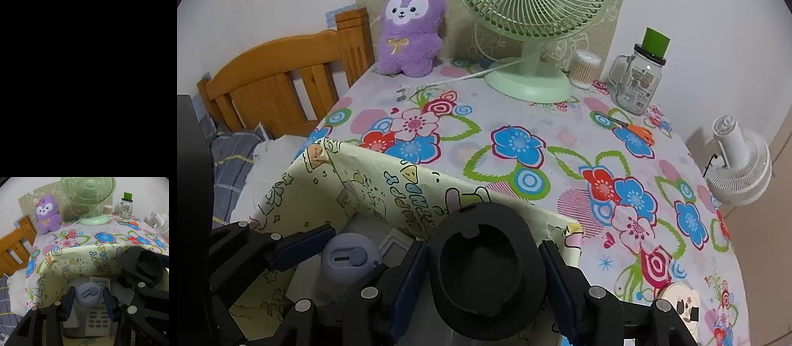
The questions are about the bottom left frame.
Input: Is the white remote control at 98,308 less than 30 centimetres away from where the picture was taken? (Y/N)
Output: Y.
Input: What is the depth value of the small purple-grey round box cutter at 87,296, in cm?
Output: 10.8
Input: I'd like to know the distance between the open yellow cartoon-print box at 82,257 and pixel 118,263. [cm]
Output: 6.7
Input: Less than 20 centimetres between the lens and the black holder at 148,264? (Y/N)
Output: Y.
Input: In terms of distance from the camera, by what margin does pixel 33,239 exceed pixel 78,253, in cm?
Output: 30.1
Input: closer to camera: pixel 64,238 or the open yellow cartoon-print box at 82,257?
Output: open yellow cartoon-print box at 82,257
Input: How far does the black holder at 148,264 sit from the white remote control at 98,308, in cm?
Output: 11.0
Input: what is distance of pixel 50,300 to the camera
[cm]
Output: 9.8
